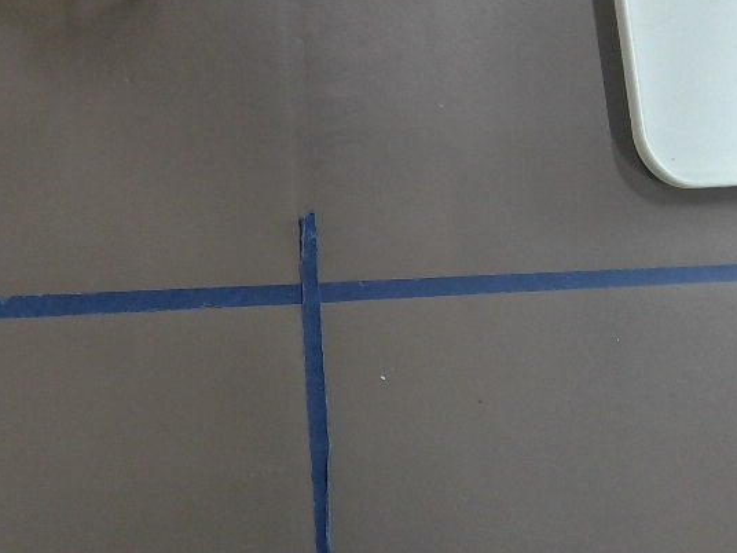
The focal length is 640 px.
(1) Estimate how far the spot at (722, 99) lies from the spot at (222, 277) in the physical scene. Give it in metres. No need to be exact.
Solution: roughly 0.32 metres
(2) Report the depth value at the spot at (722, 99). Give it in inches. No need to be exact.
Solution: Its depth is about 15 inches.
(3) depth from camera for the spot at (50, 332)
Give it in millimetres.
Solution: It's roughly 281 millimetres from the lens.
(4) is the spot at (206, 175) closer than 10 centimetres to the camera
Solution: No.
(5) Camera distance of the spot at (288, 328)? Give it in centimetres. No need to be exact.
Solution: Depth: 31 centimetres.
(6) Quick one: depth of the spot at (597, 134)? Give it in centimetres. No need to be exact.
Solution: It's about 36 centimetres away.
